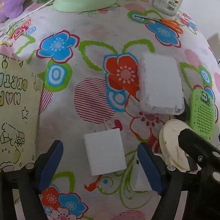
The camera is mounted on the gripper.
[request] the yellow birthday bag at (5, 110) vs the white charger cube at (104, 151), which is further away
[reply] the white charger cube
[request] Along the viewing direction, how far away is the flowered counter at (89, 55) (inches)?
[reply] about 6.8 in
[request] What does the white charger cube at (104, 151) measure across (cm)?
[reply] about 3.8 cm
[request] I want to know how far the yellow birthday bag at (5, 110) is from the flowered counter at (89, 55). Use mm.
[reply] about 141 mm
